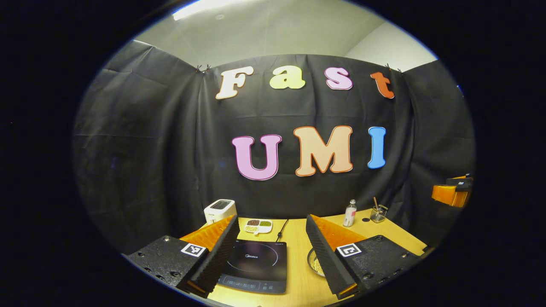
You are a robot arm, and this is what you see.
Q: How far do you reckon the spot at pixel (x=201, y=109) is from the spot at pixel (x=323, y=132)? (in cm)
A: 82.5 cm.
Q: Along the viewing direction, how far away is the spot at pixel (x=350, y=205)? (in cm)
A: 58.3 cm.
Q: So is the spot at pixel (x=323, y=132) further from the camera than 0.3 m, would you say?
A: Yes.
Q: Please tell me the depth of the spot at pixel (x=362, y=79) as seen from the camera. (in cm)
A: 66.9 cm.
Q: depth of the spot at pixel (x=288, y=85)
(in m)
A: 0.728 m.
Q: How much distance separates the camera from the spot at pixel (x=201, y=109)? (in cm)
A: 81.2 cm.
